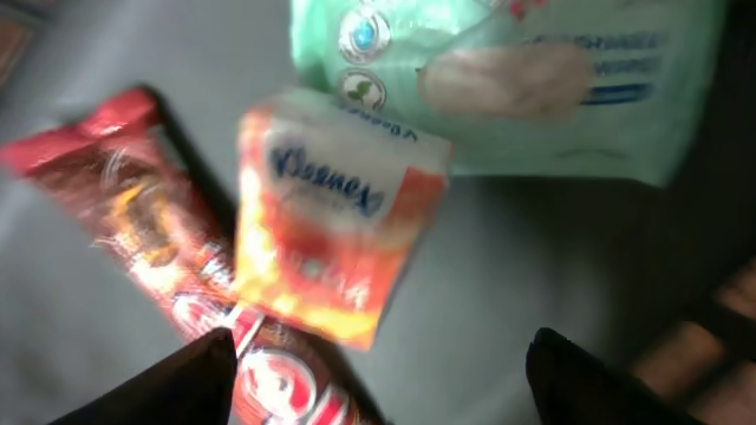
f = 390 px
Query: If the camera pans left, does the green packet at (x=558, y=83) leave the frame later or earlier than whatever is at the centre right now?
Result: earlier
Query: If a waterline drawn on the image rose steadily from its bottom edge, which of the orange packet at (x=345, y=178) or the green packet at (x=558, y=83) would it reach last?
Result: the green packet
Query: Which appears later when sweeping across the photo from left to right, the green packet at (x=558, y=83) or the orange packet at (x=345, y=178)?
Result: the green packet
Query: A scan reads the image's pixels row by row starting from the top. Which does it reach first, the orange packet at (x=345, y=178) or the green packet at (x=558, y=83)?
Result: the green packet
